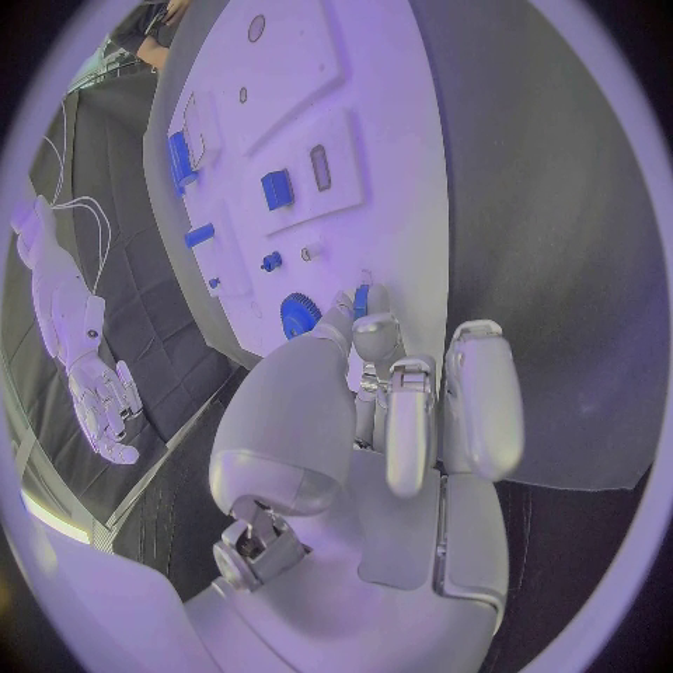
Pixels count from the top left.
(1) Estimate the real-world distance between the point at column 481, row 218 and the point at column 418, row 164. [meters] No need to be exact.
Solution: 0.04 m.
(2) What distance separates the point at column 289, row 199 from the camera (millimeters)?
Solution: 126 mm.
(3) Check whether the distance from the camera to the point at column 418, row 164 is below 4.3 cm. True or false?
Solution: False.
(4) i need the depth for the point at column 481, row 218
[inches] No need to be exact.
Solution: 3 in.
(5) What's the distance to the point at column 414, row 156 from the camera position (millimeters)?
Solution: 82 mm.
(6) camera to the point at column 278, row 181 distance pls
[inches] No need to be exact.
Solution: 5 in.
